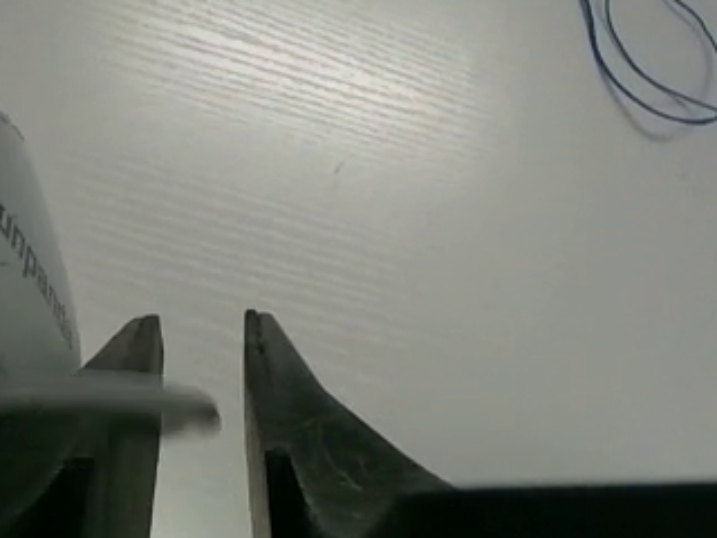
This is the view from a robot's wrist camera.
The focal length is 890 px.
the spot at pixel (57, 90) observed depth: 0.319 m
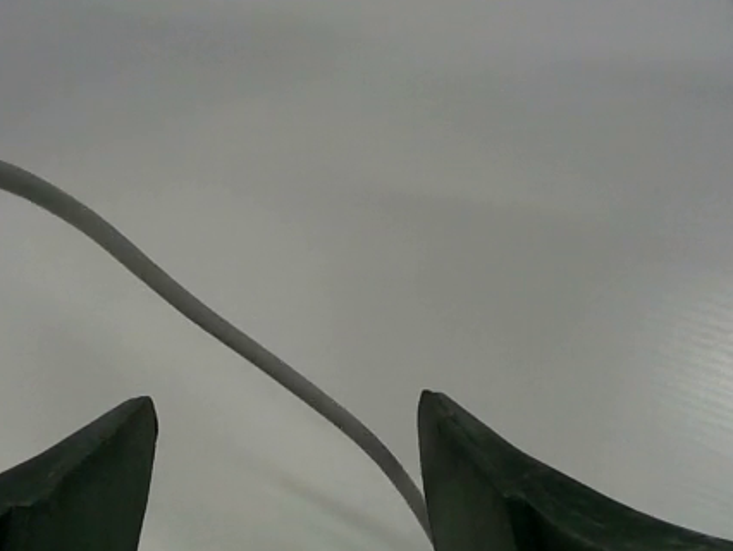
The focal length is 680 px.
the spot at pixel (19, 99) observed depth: 0.434 m
